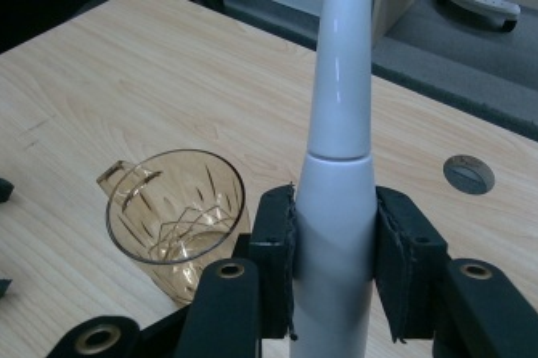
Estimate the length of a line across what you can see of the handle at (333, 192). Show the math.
Physical size ≈ 2.0 cm
Opposite edges: (296, 191), (374, 194)
Apparent size = sqrt((374 - 296)^2 + (194 - 191)^2) = 78 px
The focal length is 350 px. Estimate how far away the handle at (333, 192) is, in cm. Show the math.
Distance = focal length * physical size / apparent size = 350 * 2.0 / 78 = 9.0 cm
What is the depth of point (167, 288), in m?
0.215
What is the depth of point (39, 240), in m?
0.287
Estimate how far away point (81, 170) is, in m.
0.327
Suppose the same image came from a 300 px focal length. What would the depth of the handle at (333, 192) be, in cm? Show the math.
Distance = focal length * physical size / apparent size = 300 * 2.0 / 78 = 7.7 cm
